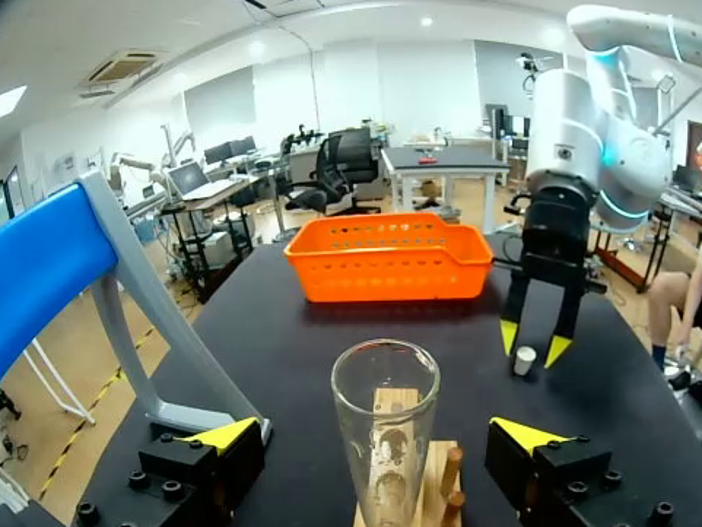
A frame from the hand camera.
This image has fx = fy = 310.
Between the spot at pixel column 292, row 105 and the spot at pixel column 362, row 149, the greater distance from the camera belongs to the spot at pixel column 292, row 105.
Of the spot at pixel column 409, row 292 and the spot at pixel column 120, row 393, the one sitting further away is the spot at pixel column 120, row 393.
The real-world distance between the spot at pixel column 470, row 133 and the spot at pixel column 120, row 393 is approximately 18.0 feet.
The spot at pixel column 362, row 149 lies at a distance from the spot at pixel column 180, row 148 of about 6.4 feet.
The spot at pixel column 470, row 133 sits 15.0 feet from the camera.
